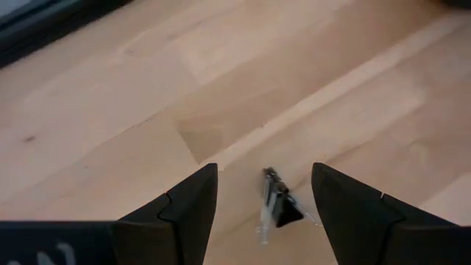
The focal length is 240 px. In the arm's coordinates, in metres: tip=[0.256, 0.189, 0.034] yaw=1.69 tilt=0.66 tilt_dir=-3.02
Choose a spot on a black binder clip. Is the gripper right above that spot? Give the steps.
Black binder clip: pixel (278, 206)
Going straight down, the gripper lands at: (253, 186)
Gap right in the picture: about 0.016 m
Gap up in the picture: about -0.013 m
Picture right, in the arm's axes = (cos(yaw), sin(yaw)) = (cos(1.69), sin(1.69)) = (-0.119, 0.993)
Picture up, in the arm's axes = (-sin(yaw), cos(yaw)) = (-0.993, -0.119)
Move = gap right * picture right + gap up * picture up = 0.016 * (-0.119, 0.993) + (-0.013) * (-0.993, -0.119) = (0.011, 0.017) m
Goal = tip + move = (0.256, 0.189) + (0.011, 0.017) = (0.267, 0.206) m
Distance to move = sqrt(0.011^2 + 0.017^2) = 0.02025 m
Lined up (within 0.02 m)? 0.02025 >= 0.02, so no
